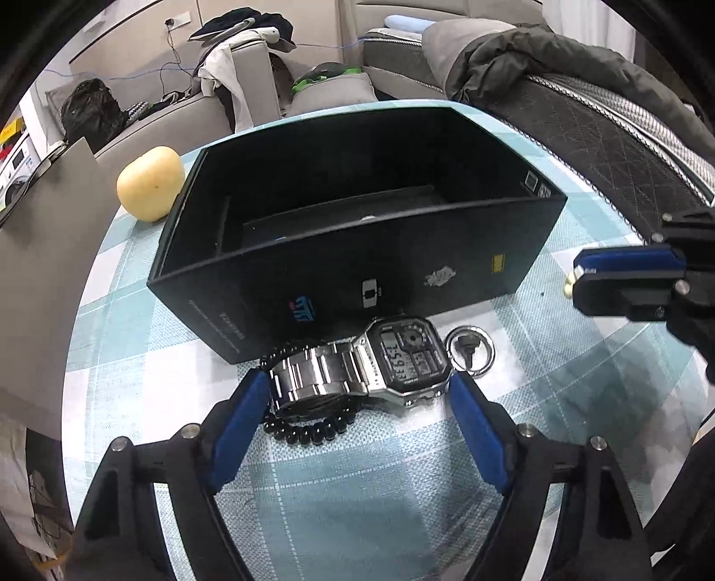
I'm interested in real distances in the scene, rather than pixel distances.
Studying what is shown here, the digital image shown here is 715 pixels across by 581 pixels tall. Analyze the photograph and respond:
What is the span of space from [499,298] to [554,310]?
0.133ft

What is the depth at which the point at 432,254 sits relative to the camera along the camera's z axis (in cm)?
10.1

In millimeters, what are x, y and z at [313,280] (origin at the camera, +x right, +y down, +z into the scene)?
(-16, -9, 98)

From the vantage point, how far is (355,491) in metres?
0.10

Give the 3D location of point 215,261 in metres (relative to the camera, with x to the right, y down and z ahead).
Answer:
(-0.045, -0.014, 0.078)

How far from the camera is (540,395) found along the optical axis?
114 mm

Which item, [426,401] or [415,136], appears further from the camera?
[415,136]

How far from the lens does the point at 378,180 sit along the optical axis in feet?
0.64

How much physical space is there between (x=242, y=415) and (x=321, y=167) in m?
0.16

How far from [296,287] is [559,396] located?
0.14 m

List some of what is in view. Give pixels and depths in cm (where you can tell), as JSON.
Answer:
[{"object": "black box", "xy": [358, 223], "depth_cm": 8.2}, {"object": "grey board", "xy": [49, 250]}, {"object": "key", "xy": [470, 353], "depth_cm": 13.0}, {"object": "yellow apple", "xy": [151, 183], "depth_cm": 17.8}, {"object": "silver digital watch", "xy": [402, 358], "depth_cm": 11.4}]

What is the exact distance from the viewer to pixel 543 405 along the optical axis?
11.1 centimetres

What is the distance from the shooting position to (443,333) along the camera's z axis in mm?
139

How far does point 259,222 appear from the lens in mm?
193

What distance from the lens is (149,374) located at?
132 mm

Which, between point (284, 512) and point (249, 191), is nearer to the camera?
point (284, 512)

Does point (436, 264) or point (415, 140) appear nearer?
point (436, 264)

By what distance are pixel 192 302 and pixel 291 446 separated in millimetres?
76
